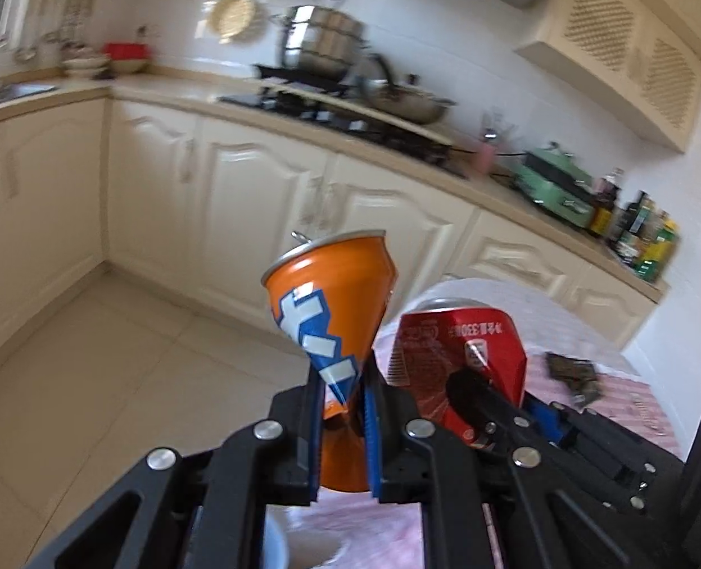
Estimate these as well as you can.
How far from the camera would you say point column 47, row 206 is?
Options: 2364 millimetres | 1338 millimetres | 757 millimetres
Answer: 757 millimetres
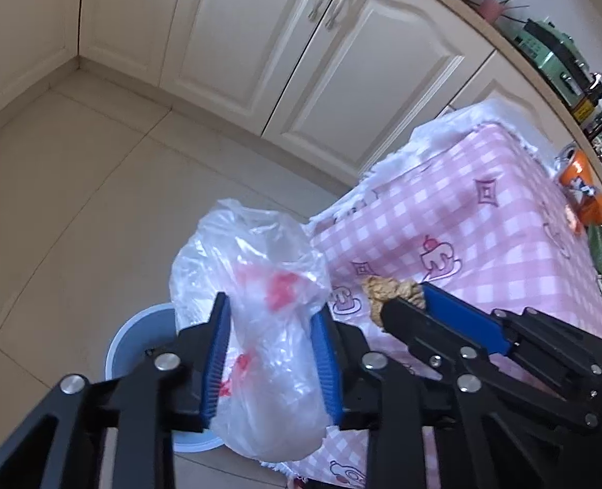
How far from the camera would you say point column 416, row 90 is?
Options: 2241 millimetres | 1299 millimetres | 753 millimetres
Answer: 753 millimetres
